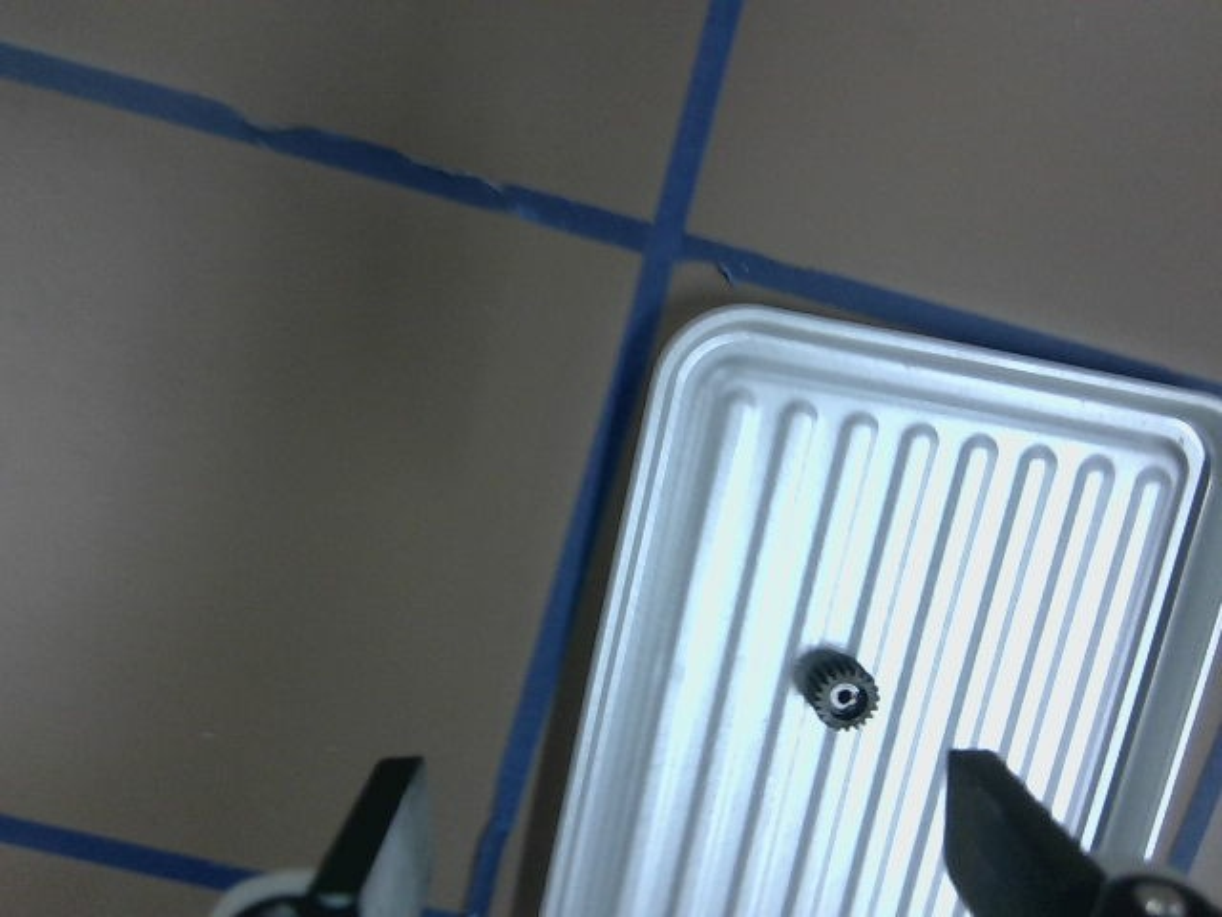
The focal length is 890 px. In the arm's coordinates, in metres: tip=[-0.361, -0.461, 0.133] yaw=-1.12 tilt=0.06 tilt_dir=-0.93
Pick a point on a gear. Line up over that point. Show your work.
Gear: pixel (842, 692)
Spot straight below the gripper: (629, 601)
Error right in the image: about 0.070 m
Error up in the image: about -0.033 m
Image right, in the arm's axes = (cos(yaw), sin(yaw)) = (cos(-1.12), sin(-1.12)) = (0.436, -0.900)
Image up, in the arm's axes = (-sin(yaw), cos(yaw)) = (0.900, 0.436)
Move = error right * image right + error up * image up = 0.070 * (0.436, -0.900) + (-0.033) * (0.900, 0.436) = (0.001, -0.077) m
New position = tip + move = (-0.361, -0.461) + (0.001, -0.077) = (-0.360, -0.538) m
Length of the move = sqrt(0.001^2 + (-0.077)^2) = 0.077 m
Lined up before moving (within 0.02 m)? 0.077 >= 0.02, so no
